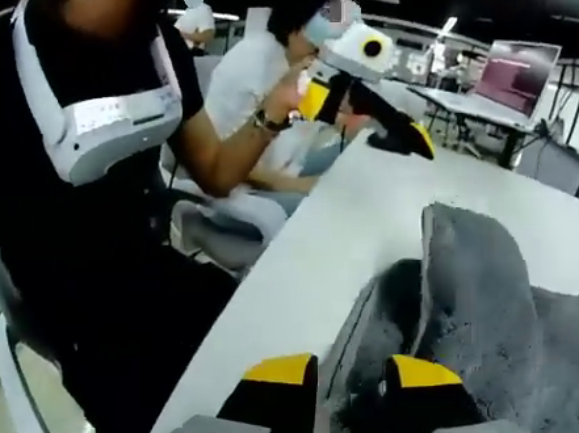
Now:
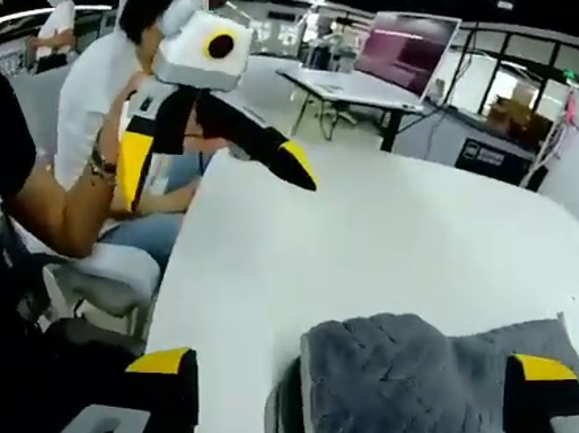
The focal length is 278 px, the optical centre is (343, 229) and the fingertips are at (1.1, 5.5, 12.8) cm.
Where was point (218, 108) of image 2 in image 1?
[366, 93]
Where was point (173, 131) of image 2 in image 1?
[334, 101]
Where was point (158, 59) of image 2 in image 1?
[325, 50]
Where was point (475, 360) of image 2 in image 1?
[543, 302]
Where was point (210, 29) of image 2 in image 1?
[365, 35]
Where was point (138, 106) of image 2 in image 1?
[315, 73]
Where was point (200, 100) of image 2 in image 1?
[353, 85]
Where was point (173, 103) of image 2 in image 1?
[336, 82]
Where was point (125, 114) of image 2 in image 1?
[305, 76]
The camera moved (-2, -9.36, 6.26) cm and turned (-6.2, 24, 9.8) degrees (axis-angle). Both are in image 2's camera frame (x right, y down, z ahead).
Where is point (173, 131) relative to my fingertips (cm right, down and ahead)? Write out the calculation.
Match in image 1: (334, 101)
Lens distortion: significant, but it mostly cancels in the depth
Corrected for the turn = (334, 101) rotated by (6.2, -24, -9.8) degrees = (173, 57)
Parallax in y = 57 - 131 = -74 px
Pixels from centre = 57 - 229 = -172 px
Depth = (focal length * move down - pixels from centre * move ahead) / parallax = (278 * (-9.36) - (-172) * 6.26) / (-74) = (-2602.08 - (-1076.72)) / (-74) = -1525.36 / (-74) = 20.6 cm
Right of the camera: about -15.4 cm
Down from the camera: about -8.8 cm
From the fingertips = (right, down, depth) - fingertips = (-15.4, -8.8, 20.6) - (1.1, 5.5, 12.8) = (-16.5, -14.3, 7.8) cm
Would the fingertips close on that exact spot? no
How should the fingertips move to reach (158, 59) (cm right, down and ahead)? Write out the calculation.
Match in image 1: (325, 50)
Lens distortion: too large to triangulate
Estimated depth: about 15.9 cm
Right of the camera: about -15.4 cm
Down from the camera: about -14.1 cm
From the fingertips = (right, down, depth) - fingertips = (-15.4, -14.1, 15.9) - (1.1, 5.5, 12.8) = (-16.5, -19.6, 3.1) cm
Would the fingertips close on that exact spot? no
